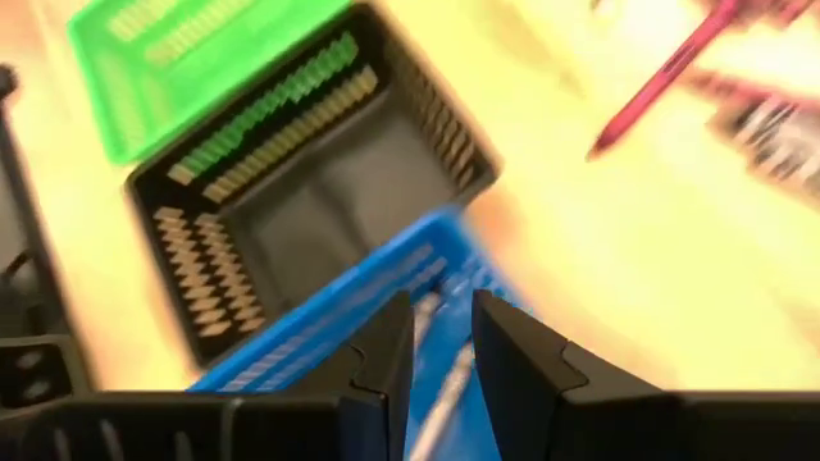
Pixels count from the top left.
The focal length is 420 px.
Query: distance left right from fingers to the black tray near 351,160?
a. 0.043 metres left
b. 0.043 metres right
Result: a.
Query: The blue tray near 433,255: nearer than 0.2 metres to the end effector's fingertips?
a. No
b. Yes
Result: b.
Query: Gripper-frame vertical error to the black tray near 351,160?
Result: 0.011 metres up
